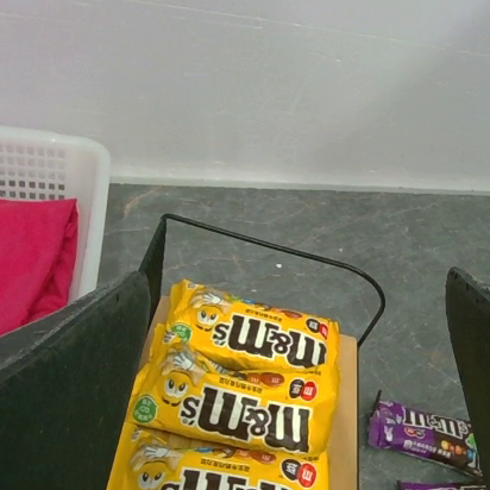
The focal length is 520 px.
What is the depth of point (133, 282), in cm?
13.5
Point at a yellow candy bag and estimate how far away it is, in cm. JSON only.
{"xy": [253, 335], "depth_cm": 34.1}
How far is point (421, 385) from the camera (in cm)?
57.6
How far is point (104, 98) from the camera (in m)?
0.635
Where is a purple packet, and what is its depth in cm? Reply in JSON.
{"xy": [418, 433], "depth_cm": 50.4}
